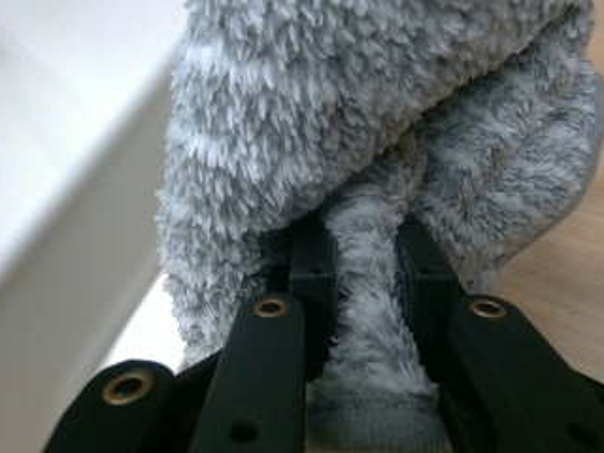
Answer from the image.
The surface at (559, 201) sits 0.111 metres from the camera.
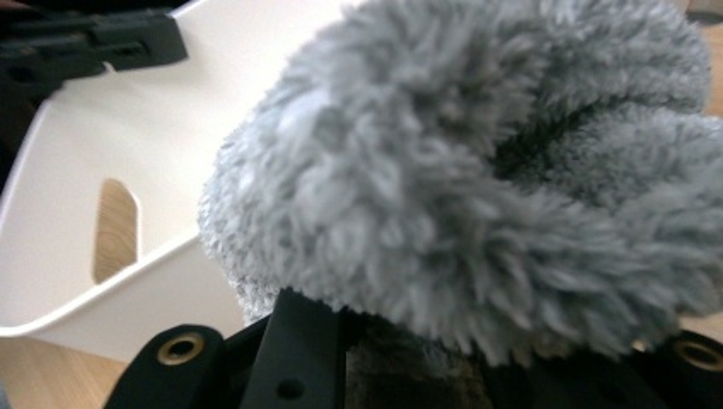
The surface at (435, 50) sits 0.060 metres from the camera.
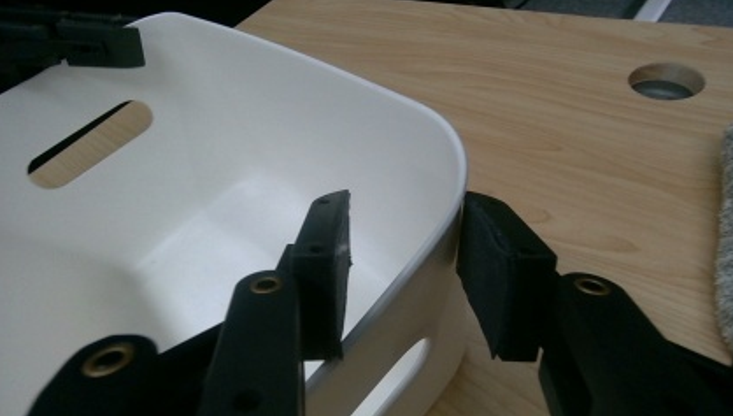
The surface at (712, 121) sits 0.265 metres from the camera.
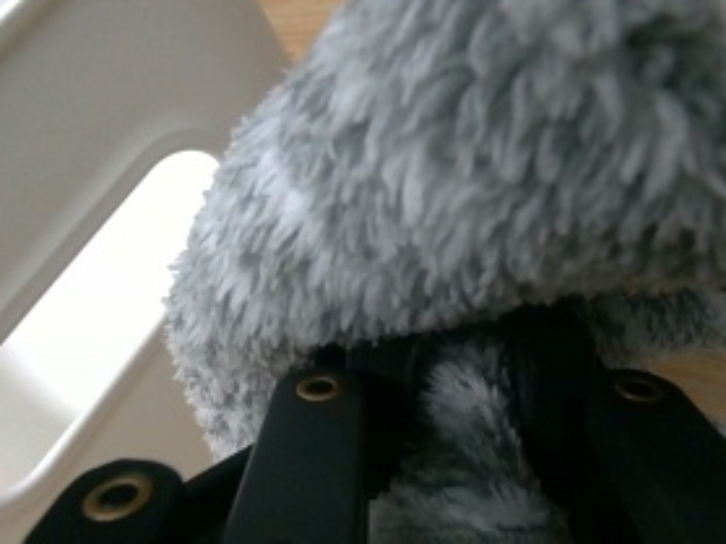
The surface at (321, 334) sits 0.078 metres from the camera.
